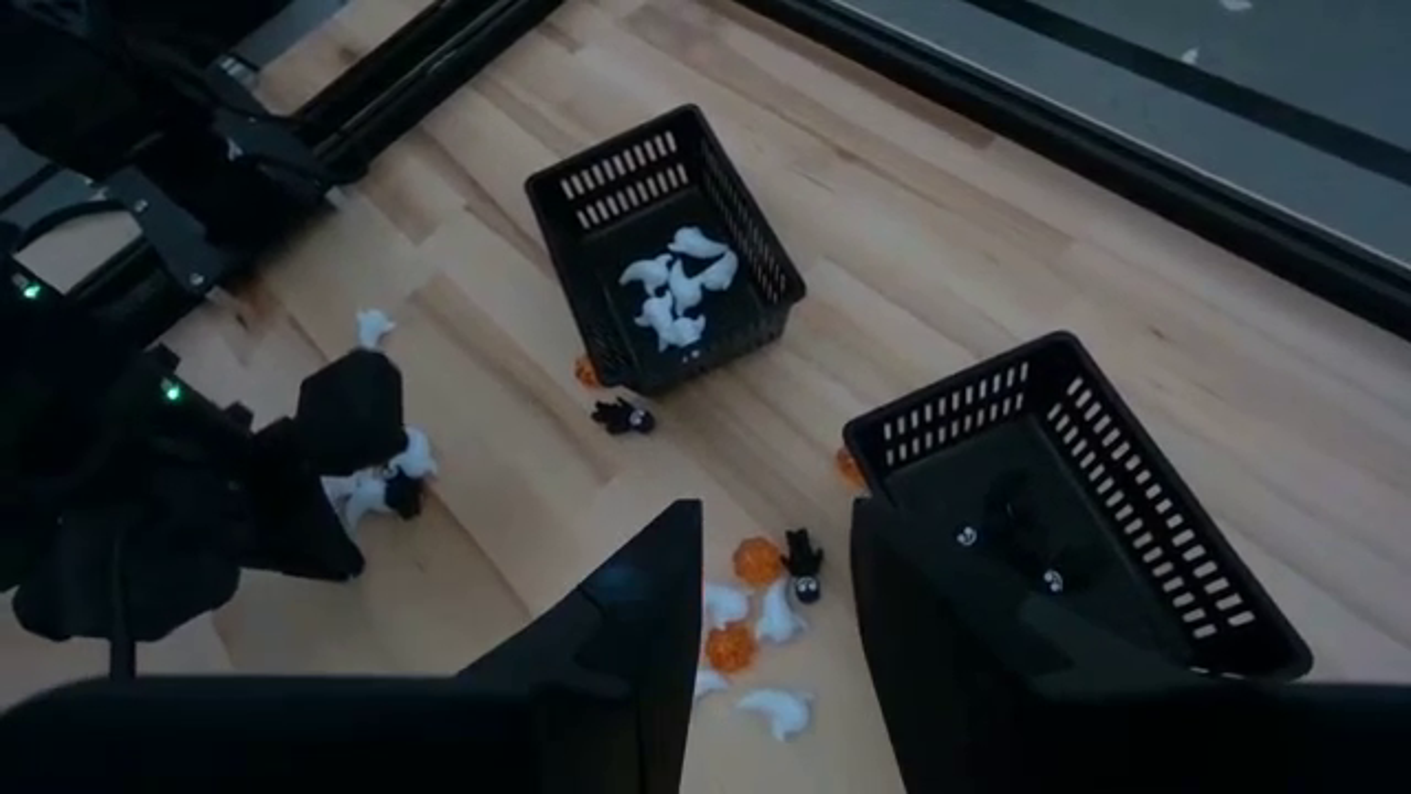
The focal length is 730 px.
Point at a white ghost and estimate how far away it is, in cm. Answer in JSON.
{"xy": [785, 706], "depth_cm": 32.1}
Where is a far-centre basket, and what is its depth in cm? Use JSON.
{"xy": [653, 184], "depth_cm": 45.4}
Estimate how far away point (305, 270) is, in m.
0.506
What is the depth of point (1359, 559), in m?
0.309
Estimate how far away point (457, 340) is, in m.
0.453
